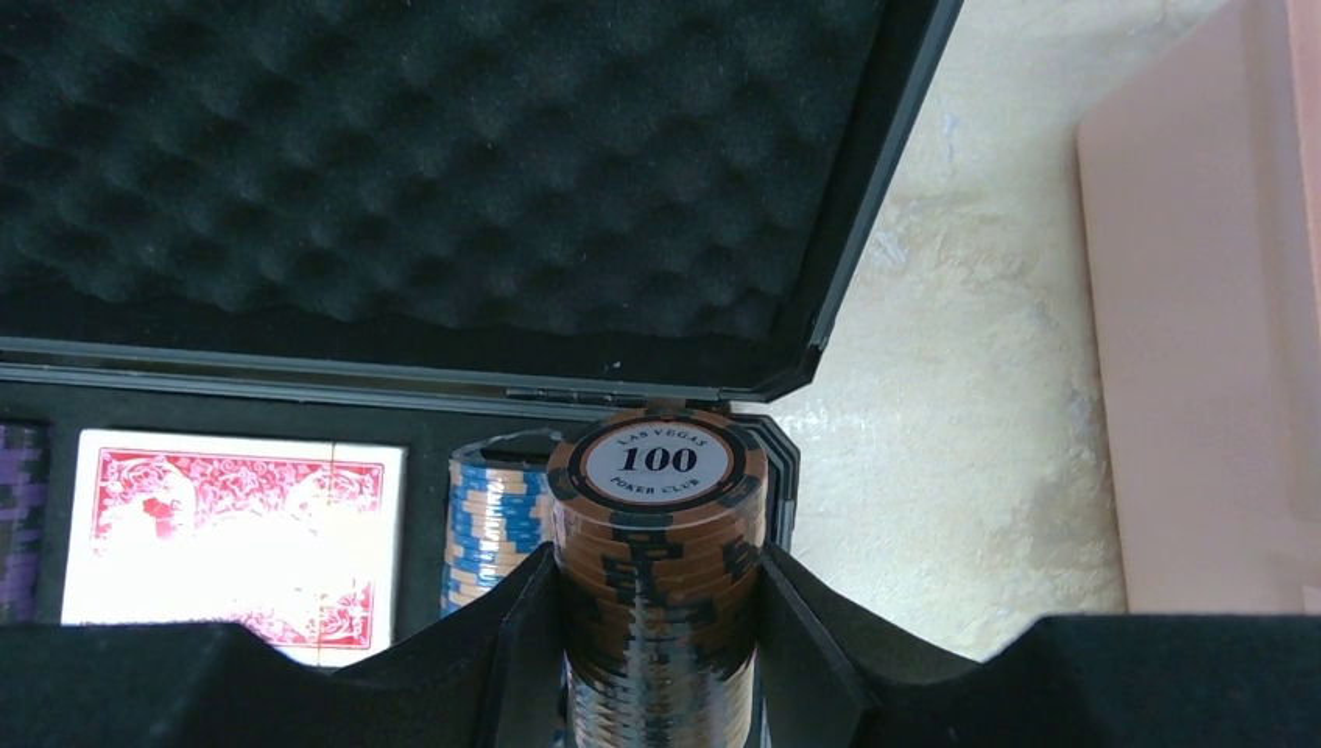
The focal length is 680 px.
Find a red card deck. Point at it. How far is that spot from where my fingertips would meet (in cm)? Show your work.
Where the fingertips would meet: at (661, 549), depth ≈ 14.6 cm
Red card deck: at (234, 538), depth ≈ 19.4 cm
Forward = object depth − fingertip depth = 19.4 − 14.6 = 4.8 cm
Right of the fingertips ≈ -12.5 cm
Down from the fingertips ≈ 0.9 cm
Total distance = √(forward² + right² + down²) = √(4.8² + (-12.5)² + 0.9²) = 13.4 cm
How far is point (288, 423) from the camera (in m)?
0.201
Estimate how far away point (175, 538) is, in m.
0.192
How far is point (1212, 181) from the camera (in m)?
0.207
